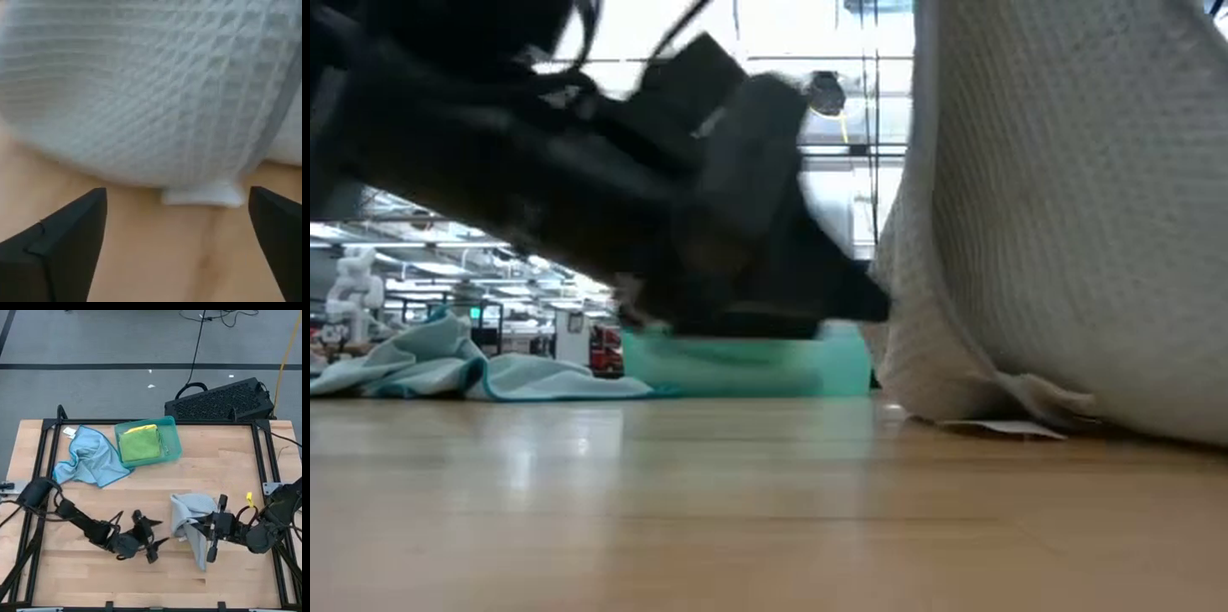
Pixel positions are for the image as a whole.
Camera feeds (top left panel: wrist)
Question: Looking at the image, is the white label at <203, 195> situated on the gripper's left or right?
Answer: right

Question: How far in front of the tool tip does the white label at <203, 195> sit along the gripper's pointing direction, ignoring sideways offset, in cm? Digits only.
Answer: 5.3

